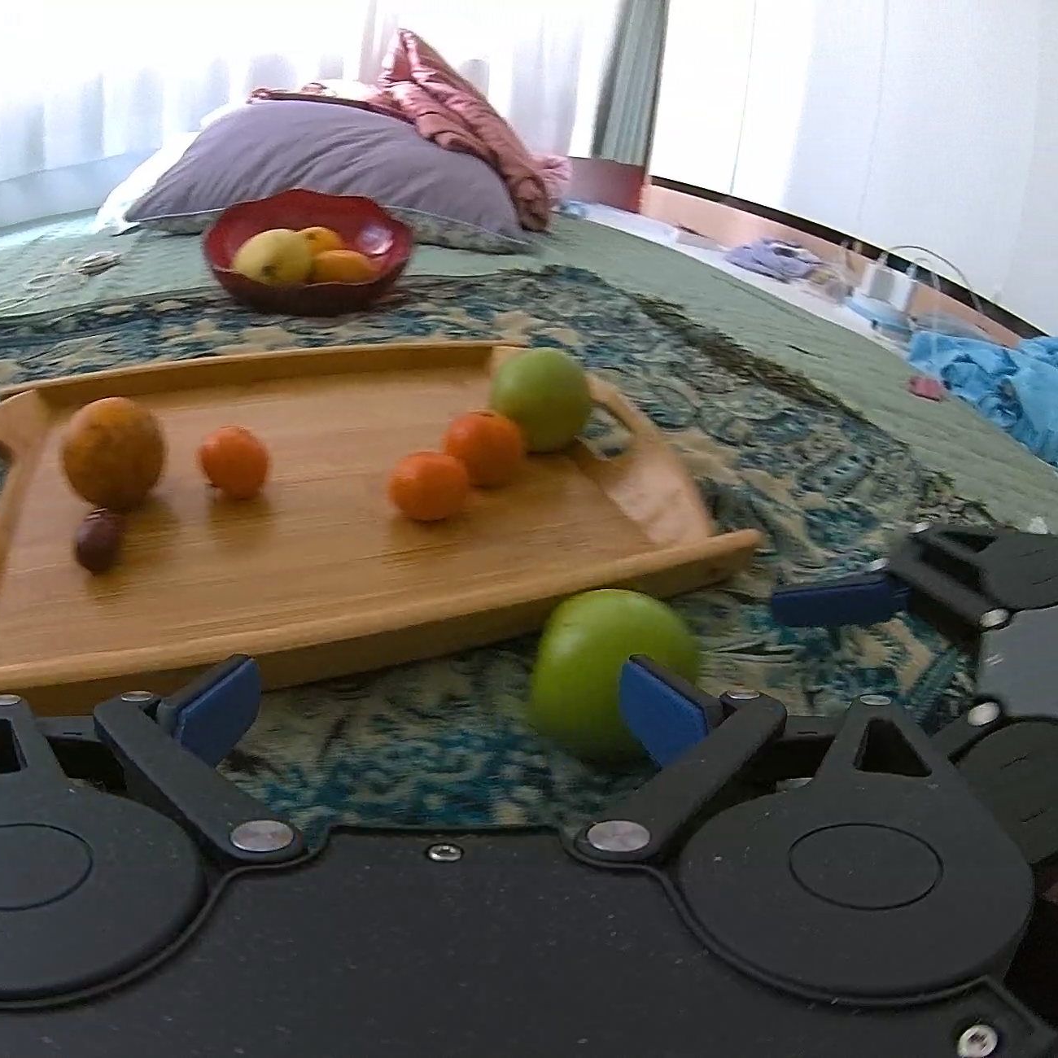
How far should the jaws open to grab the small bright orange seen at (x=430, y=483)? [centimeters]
3.5
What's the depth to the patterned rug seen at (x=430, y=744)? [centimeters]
19.0
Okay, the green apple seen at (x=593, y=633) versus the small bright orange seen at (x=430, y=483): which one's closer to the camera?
green apple
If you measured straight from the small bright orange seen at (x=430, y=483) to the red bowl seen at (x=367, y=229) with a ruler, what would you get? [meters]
0.470
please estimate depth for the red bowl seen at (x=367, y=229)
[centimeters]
61.8
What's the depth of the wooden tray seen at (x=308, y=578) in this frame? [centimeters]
24.2
